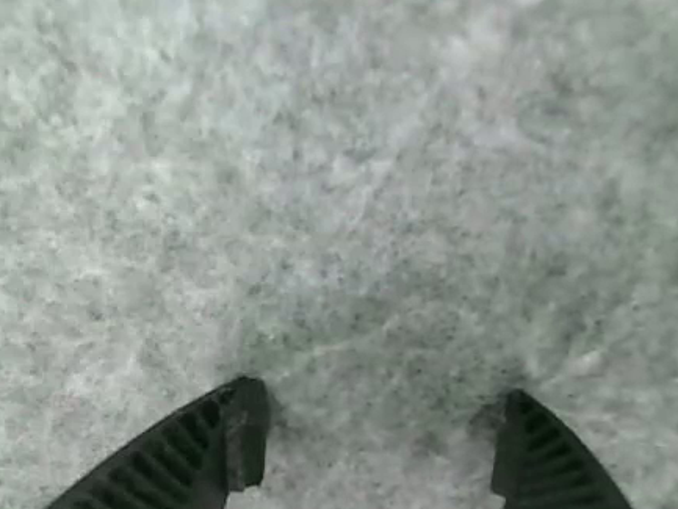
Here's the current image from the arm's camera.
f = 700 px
<question>Pixel (102, 274) is how far from the camera?</question>
<answer>5.2 inches.</answer>
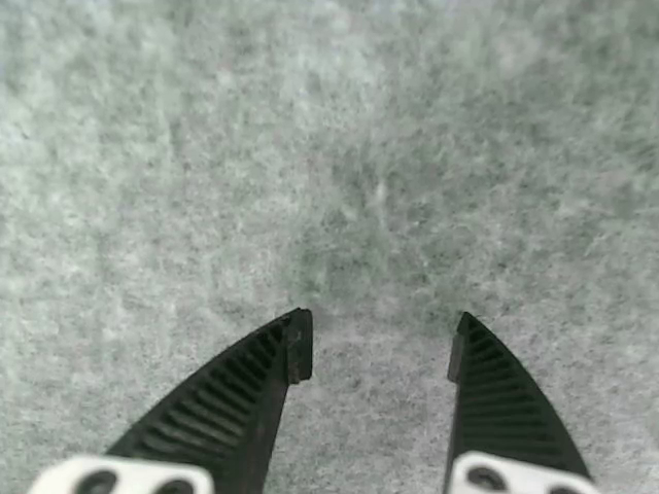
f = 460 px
<question>Pixel (219, 253) is how far from the camera?</question>
<answer>4.7 inches.</answer>
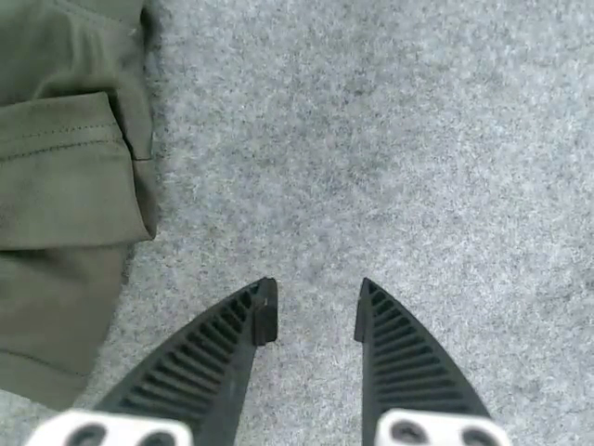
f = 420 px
<question>Pixel (245, 90) is how far from the camera?</question>
<answer>7.7 inches.</answer>
